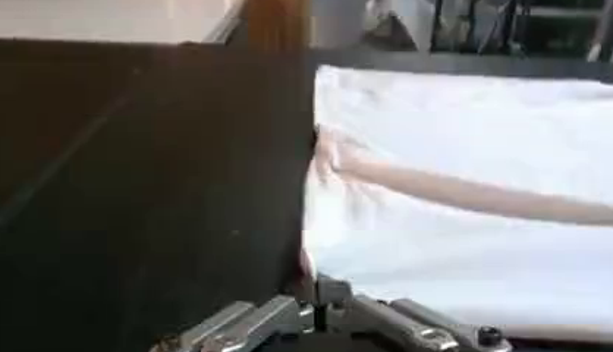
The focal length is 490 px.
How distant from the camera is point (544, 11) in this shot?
3732 millimetres

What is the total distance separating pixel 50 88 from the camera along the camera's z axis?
476 millimetres

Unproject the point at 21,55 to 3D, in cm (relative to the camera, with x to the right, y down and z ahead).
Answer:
(-34.5, -14.6, 57.0)

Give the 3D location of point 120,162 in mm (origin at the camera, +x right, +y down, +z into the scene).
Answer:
(-136, -10, 349)

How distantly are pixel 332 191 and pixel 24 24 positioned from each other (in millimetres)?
651

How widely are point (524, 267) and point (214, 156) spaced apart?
0.719ft

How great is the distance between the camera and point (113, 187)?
320 millimetres

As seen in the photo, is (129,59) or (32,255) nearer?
(32,255)

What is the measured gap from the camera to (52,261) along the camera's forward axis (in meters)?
0.253

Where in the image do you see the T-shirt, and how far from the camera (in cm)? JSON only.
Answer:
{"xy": [530, 210], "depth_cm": 30.5}

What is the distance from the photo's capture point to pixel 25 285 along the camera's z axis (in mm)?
238

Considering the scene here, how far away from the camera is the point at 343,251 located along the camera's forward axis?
26.0 cm

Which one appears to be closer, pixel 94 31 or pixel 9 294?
pixel 9 294

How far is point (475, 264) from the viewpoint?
0.253 metres

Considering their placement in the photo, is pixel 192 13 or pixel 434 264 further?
pixel 192 13

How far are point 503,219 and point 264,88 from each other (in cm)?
27.5

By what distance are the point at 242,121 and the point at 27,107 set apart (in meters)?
0.203

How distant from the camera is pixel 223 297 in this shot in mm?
235
